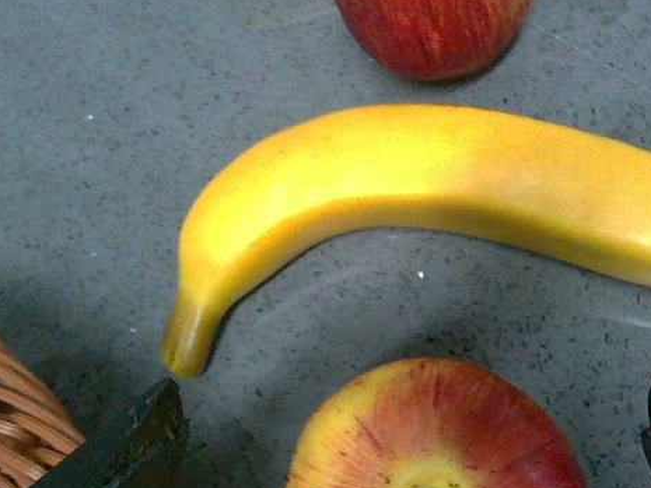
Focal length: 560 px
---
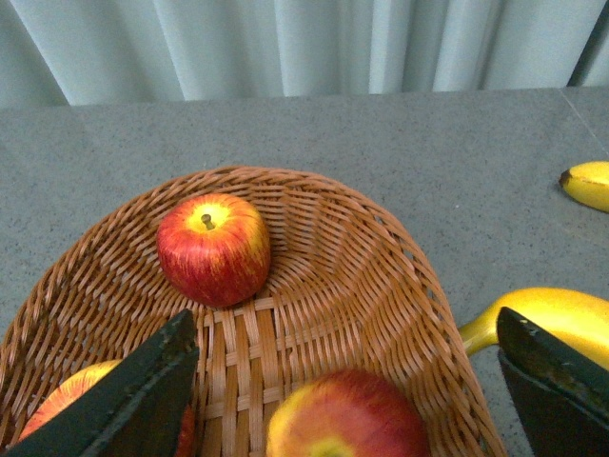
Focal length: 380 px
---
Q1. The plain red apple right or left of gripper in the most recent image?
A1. left

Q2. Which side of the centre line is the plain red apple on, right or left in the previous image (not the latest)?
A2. right

